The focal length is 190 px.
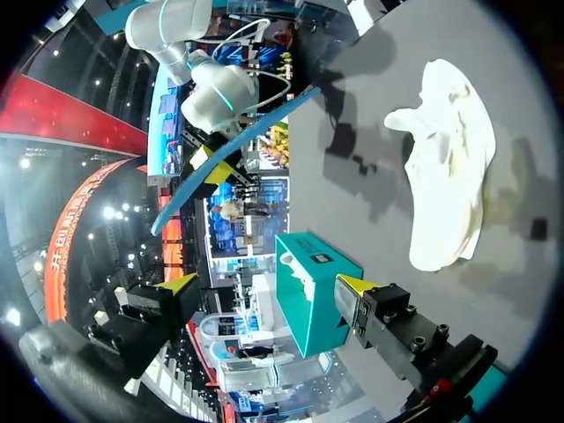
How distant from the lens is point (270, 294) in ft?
16.918

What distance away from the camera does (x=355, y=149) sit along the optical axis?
42.6 cm

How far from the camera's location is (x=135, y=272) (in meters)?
4.522

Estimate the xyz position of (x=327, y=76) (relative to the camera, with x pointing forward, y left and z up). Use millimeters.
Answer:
(484, -170, 447)

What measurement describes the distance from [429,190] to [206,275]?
6940 millimetres

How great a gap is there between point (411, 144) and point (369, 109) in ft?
0.493

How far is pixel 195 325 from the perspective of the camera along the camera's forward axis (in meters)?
5.870

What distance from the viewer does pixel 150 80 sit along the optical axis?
3.927m

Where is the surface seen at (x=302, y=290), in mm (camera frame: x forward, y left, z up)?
(807, -123, -369)

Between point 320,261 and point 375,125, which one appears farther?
point 320,261

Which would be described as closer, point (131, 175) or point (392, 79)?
point (392, 79)

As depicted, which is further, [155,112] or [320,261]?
[155,112]

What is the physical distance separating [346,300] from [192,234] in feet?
21.672

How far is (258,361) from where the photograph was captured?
4431 millimetres

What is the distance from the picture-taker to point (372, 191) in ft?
1.260

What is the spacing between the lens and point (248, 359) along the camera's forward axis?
4418 millimetres

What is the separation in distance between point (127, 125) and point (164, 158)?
3.032 meters

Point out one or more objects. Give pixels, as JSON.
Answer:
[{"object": "white cloth", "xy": [449, 168]}]
